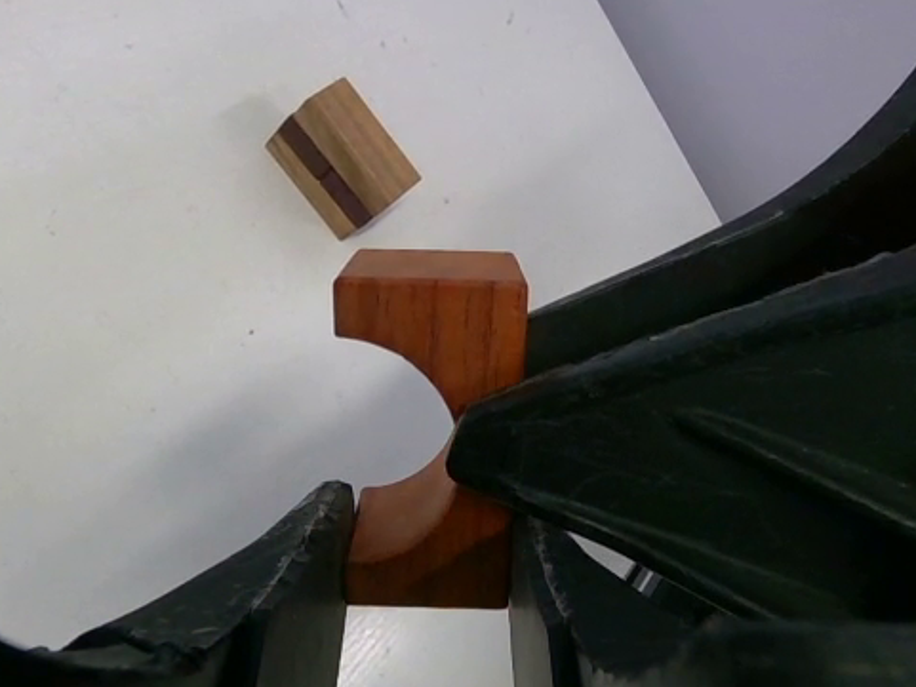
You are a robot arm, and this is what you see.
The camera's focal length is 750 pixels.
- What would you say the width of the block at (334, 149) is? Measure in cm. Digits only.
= 5.2
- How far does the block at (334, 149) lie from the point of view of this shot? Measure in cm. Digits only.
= 34.9
